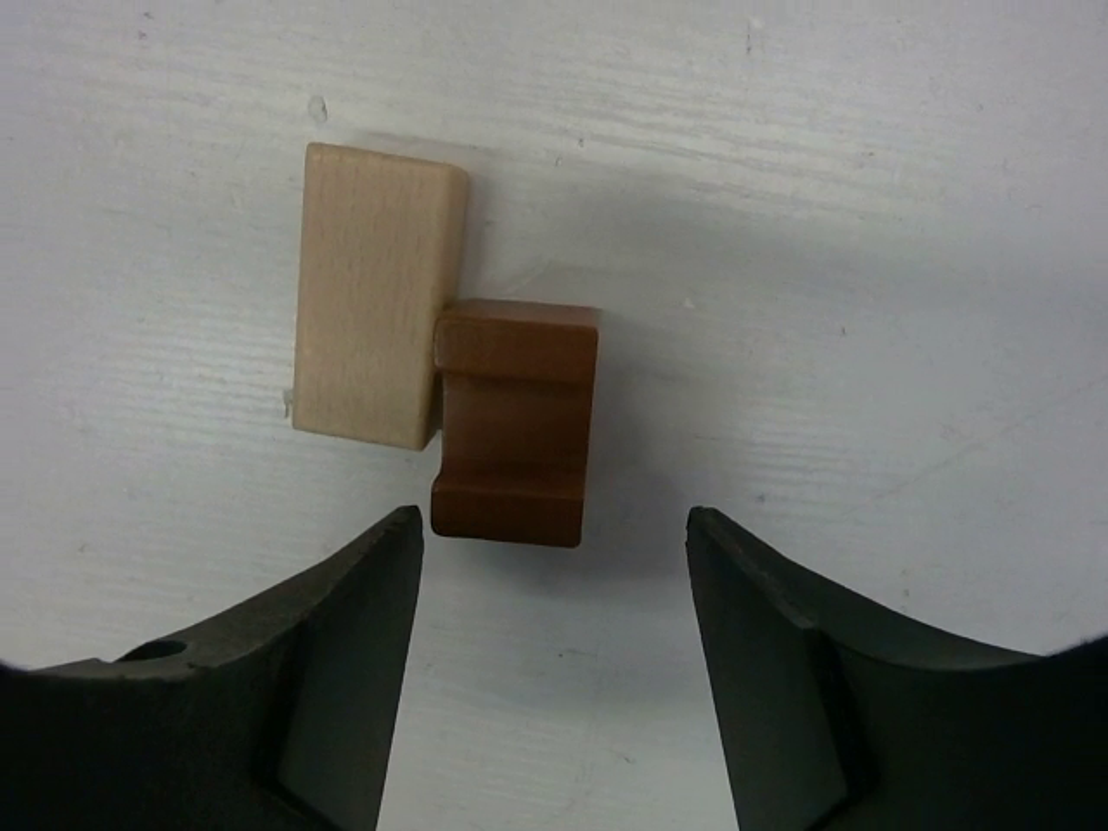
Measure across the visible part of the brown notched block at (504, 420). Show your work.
Real size ~ 2.8 cm
Endpoints: (443, 415), (588, 428)
Size in pixels = sqrt((588 - 443)**2 + (428 - 415)**2) = 146 px
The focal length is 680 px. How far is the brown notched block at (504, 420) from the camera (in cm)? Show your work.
Distance from the camera = focal length * real size / size in pixels = 680 * 2.8 / 146 = 13.0 cm
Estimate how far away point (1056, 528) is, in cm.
15.5
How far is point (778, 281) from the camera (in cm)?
14.1
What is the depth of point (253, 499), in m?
0.16
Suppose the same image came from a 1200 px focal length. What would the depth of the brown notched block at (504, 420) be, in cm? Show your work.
Distance from the camera = focal length * real size / size in pixels = 1200 * 2.8 / 146 = 23.0 cm
